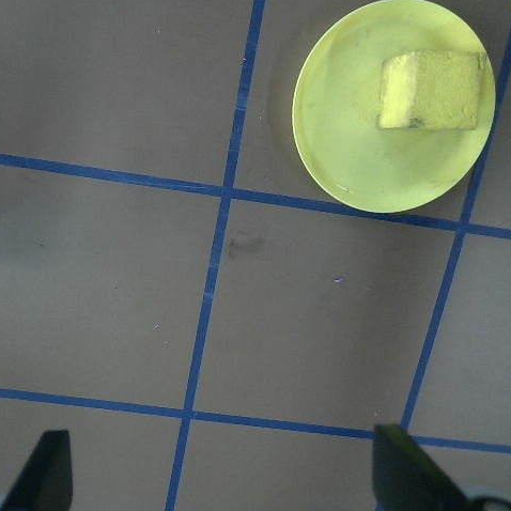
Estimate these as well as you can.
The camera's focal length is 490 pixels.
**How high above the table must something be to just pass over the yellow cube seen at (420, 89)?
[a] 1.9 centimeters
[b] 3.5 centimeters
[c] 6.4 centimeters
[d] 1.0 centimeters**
[c] 6.4 centimeters

